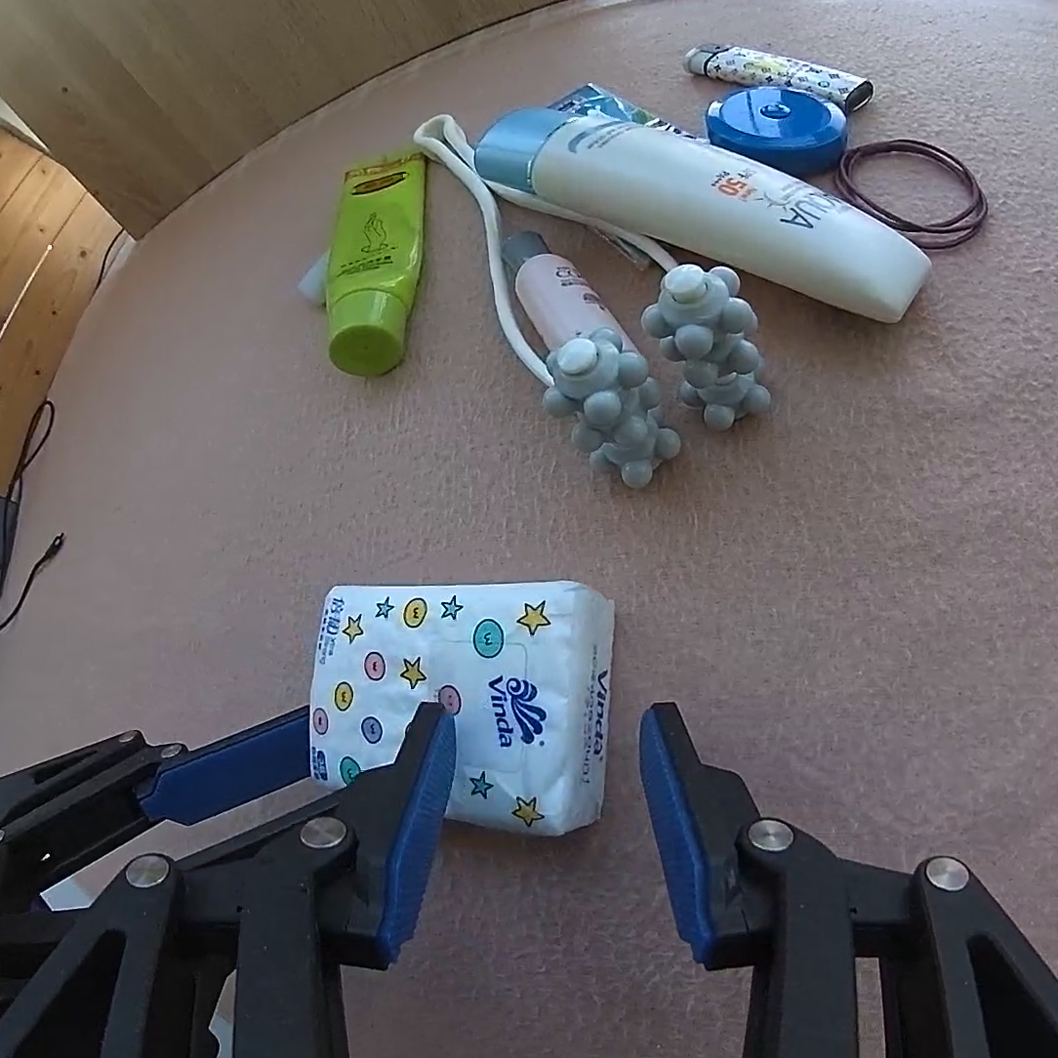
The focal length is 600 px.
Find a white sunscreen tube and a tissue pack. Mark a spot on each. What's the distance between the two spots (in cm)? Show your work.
White sunscreen tube: at (712, 205), depth: about 13.1 cm
Tissue pack: at (465, 702), depth: about 12.7 cm
Offset in the image plane: about 13.6 cm
Depth offset = 13.1 - 12.7 = 0.4 cm
Straight-line distance = sqrt(offset in the image plane^2 + depth offset^2) = sqrt(13.6^2 + 0.4^2) = 13.6 cm
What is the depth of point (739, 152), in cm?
15.4
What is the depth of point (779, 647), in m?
0.13
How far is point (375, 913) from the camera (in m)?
0.07
